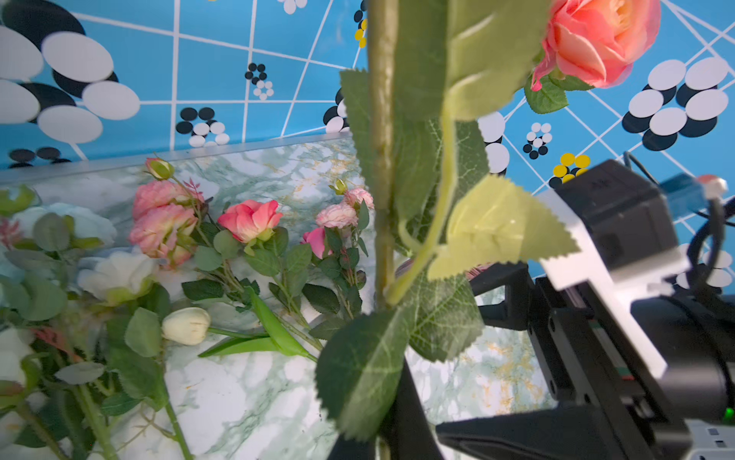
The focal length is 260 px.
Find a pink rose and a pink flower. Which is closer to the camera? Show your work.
Pink rose: at (169, 221), depth ≈ 31.9 cm
Pink flower: at (251, 217), depth ≈ 37.6 cm
Compare the depths: 31.9 < 37.6
Closer to the camera: pink rose
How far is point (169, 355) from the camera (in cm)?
29.0
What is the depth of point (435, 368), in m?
0.429
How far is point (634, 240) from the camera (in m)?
0.095
